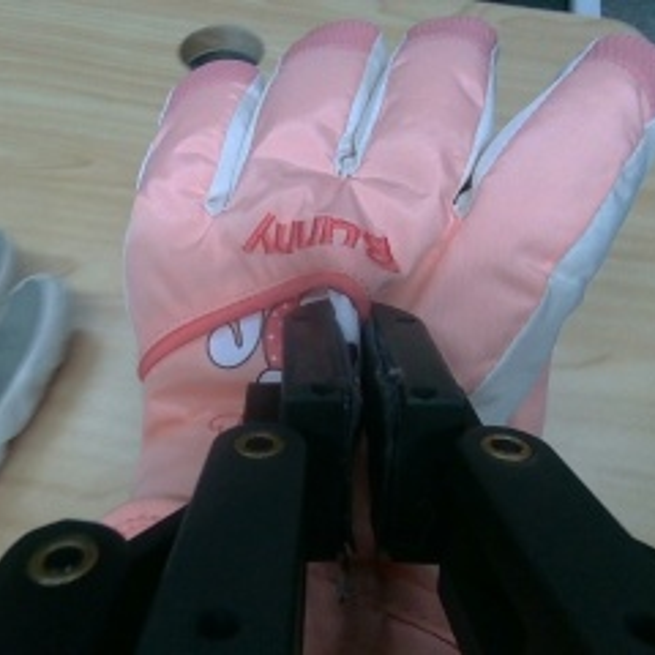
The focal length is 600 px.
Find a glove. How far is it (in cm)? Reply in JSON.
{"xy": [331, 186], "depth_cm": 13.0}
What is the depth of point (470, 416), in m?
0.077
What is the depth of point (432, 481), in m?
0.079
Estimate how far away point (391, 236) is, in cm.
12.3
